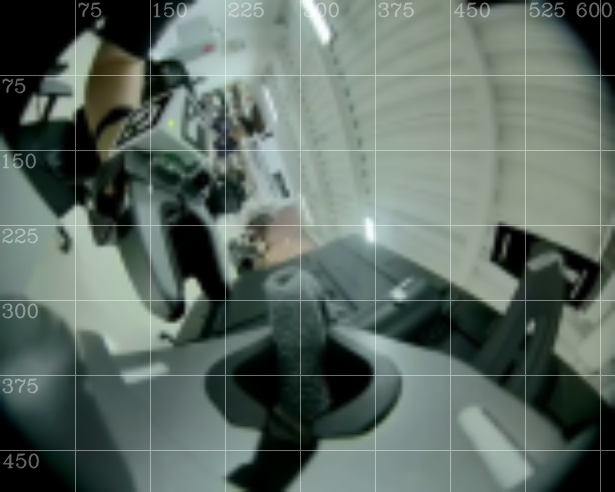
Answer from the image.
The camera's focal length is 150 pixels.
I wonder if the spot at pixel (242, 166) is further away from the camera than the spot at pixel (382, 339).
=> Yes.
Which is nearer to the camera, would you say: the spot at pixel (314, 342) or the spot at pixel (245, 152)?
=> The spot at pixel (314, 342).
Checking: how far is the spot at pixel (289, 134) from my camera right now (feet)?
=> 13.6 feet or so.
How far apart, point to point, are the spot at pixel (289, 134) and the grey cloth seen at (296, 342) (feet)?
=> roughly 17.8 feet
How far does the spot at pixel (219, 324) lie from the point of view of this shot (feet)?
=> I'd estimate 1.2 feet.
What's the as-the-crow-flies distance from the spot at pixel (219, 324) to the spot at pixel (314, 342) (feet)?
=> Approximately 1.3 feet.
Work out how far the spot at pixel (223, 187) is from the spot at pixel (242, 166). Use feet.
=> Estimated: 8.2 feet.
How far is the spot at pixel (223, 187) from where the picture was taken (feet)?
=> Depth: 7.5 feet.
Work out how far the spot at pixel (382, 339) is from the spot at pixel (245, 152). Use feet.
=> Around 17.4 feet, point to point.
